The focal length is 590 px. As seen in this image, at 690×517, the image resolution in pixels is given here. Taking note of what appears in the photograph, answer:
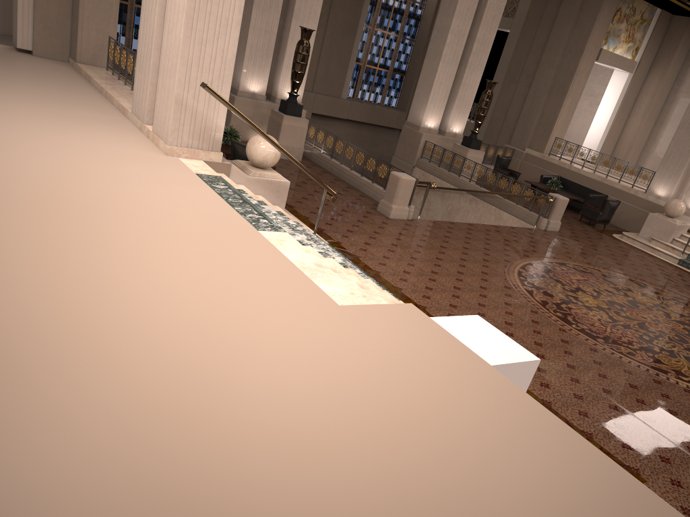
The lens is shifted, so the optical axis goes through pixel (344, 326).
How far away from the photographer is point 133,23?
18.7m

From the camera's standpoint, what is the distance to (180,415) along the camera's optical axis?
2.99 meters

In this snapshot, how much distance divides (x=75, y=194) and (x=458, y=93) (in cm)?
1456

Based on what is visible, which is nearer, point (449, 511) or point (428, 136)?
point (449, 511)

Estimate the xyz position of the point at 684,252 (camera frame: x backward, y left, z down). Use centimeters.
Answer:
(-1478, -845, -184)

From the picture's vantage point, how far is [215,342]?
372 cm

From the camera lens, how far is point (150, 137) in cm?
794

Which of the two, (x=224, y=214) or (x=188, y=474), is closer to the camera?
(x=188, y=474)

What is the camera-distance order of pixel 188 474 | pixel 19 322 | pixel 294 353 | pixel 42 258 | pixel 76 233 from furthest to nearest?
pixel 76 233 > pixel 42 258 > pixel 294 353 > pixel 19 322 > pixel 188 474

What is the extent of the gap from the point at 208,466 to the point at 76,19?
11.6m

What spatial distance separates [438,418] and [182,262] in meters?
2.39

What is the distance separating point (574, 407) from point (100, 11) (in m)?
11.0

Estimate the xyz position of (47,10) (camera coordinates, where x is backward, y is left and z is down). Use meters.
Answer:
(-11.39, 5.71, -6.07)

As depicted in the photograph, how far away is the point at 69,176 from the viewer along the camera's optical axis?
5.80 metres

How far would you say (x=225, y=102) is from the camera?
687 centimetres

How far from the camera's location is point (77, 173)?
596 centimetres

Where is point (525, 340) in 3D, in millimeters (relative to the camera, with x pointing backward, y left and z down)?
(-7690, -2335, 178)

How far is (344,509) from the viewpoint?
270cm

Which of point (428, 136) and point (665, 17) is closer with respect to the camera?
point (428, 136)

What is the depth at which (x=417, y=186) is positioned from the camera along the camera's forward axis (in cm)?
1723

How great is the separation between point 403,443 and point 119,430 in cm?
147

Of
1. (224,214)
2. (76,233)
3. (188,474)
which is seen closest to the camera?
(188,474)

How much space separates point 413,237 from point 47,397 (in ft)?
27.9
